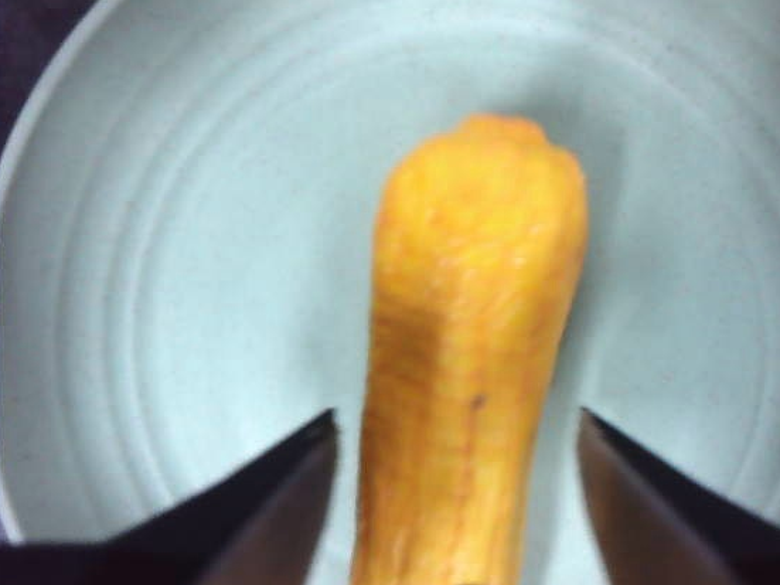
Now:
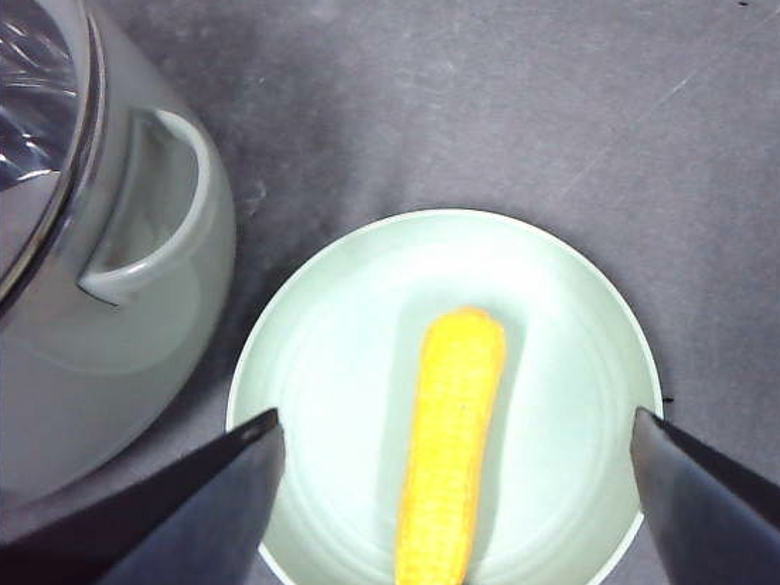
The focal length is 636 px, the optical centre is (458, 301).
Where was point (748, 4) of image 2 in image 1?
out of view
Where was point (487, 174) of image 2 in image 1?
out of view
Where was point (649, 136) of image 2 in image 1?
out of view
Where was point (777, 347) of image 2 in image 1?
out of view
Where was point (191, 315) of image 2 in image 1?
out of view
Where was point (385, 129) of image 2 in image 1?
out of view
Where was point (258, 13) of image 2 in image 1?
out of view
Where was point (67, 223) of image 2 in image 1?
out of view
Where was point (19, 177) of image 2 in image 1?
out of view
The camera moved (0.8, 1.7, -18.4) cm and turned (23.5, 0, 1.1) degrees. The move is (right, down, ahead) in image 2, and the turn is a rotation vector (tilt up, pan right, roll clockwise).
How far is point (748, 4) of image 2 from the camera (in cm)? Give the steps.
Match in image 1: out of view, so can't triangulate
Depth: about 38.3 cm
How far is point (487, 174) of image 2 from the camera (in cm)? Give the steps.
Match in image 1: out of view, so can't triangulate
Depth: about 36.0 cm
